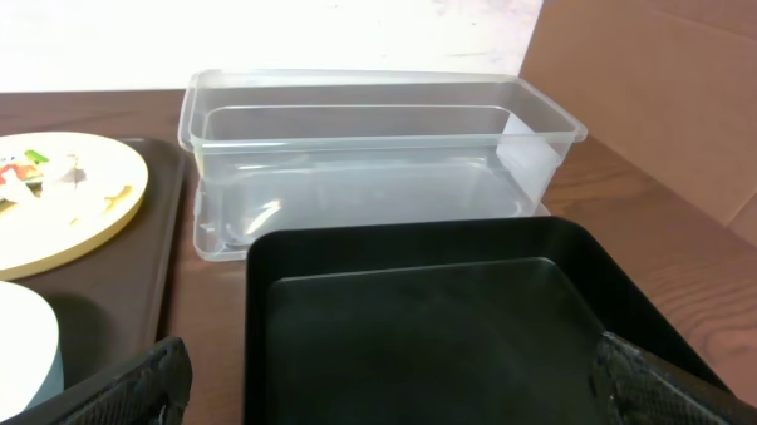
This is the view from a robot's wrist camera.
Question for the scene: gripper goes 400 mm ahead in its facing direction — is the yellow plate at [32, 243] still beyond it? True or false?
False.
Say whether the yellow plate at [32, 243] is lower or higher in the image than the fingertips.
Higher.
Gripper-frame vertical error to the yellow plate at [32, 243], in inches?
2.6 down
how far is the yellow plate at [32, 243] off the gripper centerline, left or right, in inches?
10.3 left
